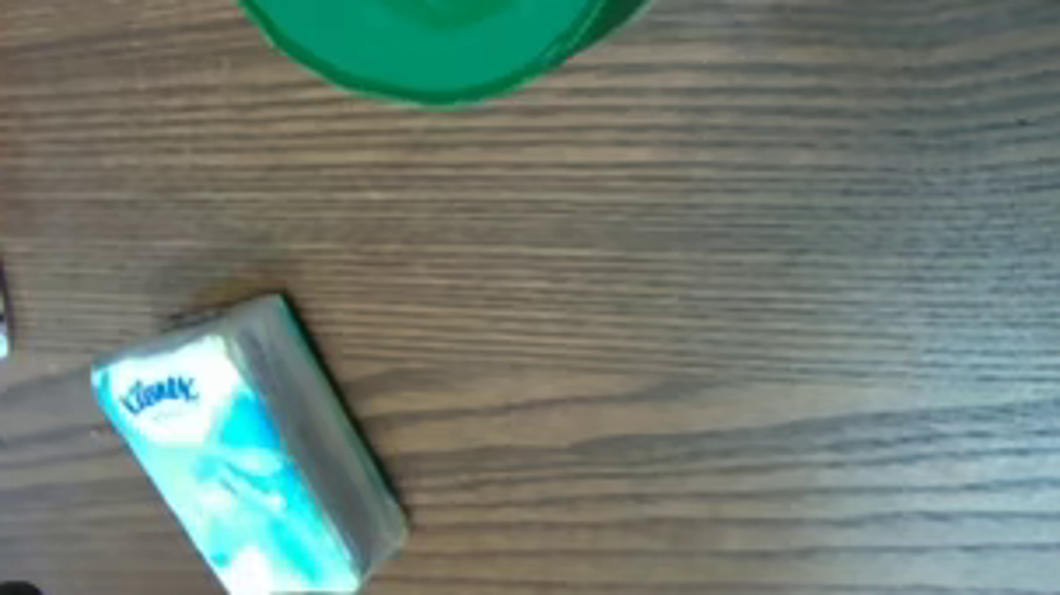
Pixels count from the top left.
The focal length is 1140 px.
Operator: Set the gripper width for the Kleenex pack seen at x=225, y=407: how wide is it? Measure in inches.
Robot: About 2in across.
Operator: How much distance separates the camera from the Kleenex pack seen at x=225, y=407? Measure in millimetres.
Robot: The camera is 268mm from the Kleenex pack seen at x=225, y=407.
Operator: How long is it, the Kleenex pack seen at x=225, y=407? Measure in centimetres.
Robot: Maybe 8cm.
